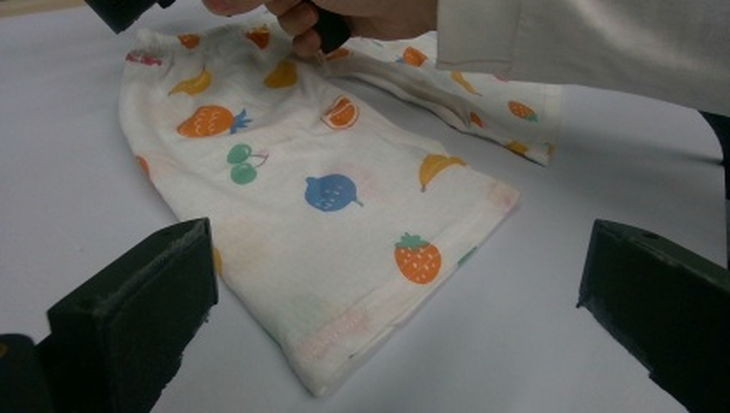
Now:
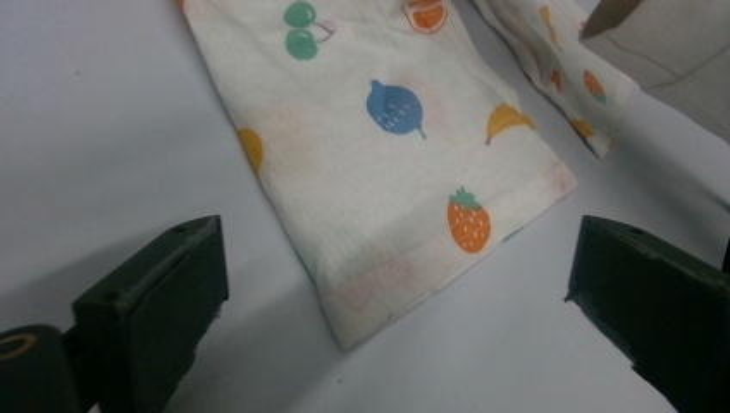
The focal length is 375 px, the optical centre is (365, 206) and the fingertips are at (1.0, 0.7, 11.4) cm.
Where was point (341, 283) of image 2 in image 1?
[301, 340]
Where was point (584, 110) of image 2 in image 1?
[513, 133]
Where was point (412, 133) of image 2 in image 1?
[349, 205]
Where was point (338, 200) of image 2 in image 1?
[291, 276]
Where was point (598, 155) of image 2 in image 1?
[542, 164]
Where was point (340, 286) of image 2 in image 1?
[299, 343]
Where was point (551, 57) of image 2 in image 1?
[465, 104]
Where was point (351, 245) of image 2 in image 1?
[307, 307]
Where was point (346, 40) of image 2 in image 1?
[280, 157]
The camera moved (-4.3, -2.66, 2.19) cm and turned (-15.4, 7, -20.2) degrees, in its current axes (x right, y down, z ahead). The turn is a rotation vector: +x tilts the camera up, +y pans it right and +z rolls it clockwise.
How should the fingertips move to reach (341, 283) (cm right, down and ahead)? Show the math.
Match in image 1: (301, 340)
Lens distortion: small
Without the rotation = (301, 340) rotated by (15.4, -7, 20.2) degrees = (233, 201)
Shift in x = 233 - 341 = -108 px
Pixels from centre = 233 - 365 = -132 px
Depth = (focal length · move right - pixels from centre · move ahead) / shift = (375 · (-4.3) - (-132) · 2.19) / (-108) = (-1612.5 - (-289.08)) / (-108) = -1323.42 / (-108) = 12.3 cm
Right of the camera = (x - centre x) · depth / focal length = (341 - 365) · 12.3 / 375 = -0.8 cm
Down from the camera = (y - centre y) · depth / focal length = (283 - 206) · 12.3 / 375 = 2.5 cm
Offset = (right, down, depth) - fingertips = (-0.8, 2.5, 12.3) - (1.0, 0.7, 11.4) = (-1.8, 1.8, 0.9) cm
Would the fingertips close on that exact spot? no
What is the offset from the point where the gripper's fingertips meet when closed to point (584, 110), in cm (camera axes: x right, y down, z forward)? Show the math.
Match in image 1: (513, 133)
Lens distortion: small
Without the rotation = (513, 133) rotated by (15.4, -7, 20.2) degrees = (506, 80)
Shift in x = 506 - 584 = -78 px
Pixels from centre = 506 - 365 = 141 px
Depth = (focal length · move right - pixels from centre · move ahead) / shift = (375 · (-4.3) - 141 · 2.19) / (-78) = (-1612.5 - 308.79) / (-78) = -1921.29 / (-78) = 24.6 cm
Right of the camera ≈ 14.5 cm
Down from the camera ≈ -6.4 cm
Offset = (right, down, depth) - fingertips = (14.5, -6.4, 24.6) - (1.0, 0.7, 11.4) = (13.5, -7.1, 13.2) cm
Would the fingertips close on that exact spot? no
